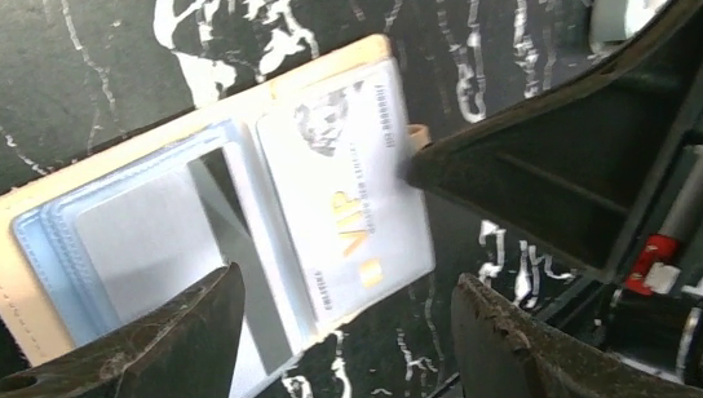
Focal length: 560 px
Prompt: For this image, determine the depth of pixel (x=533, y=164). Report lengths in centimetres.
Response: approx. 18.9 centimetres

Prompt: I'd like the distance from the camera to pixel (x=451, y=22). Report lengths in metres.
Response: approx. 0.255 metres

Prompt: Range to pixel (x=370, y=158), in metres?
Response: approx. 0.215 metres

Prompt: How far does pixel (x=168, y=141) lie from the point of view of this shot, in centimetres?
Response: approx. 17.0 centimetres

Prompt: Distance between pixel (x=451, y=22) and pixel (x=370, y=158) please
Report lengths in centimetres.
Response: approx. 8.4 centimetres

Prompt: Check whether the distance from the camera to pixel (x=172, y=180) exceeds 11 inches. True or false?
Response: false

